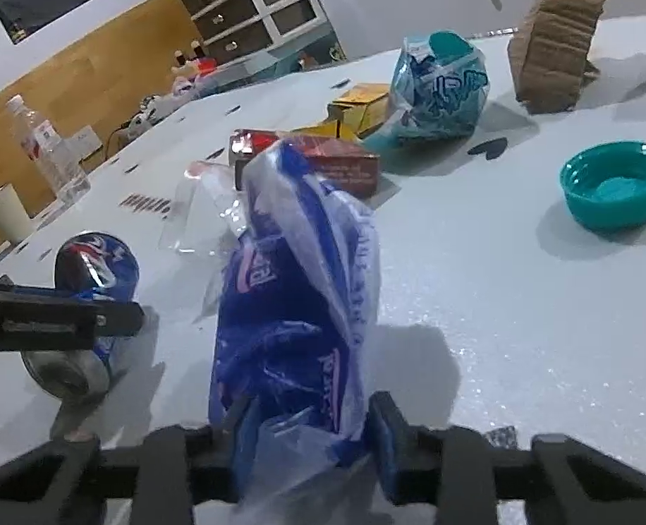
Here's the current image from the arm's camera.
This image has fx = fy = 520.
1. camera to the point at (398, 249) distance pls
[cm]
26.4 cm
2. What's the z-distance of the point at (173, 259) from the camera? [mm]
407 mm
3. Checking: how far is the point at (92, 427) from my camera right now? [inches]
10.2 in
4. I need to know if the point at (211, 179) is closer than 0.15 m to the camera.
no
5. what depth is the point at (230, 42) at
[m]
1.437 m
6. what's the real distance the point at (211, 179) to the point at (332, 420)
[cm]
22.4 cm
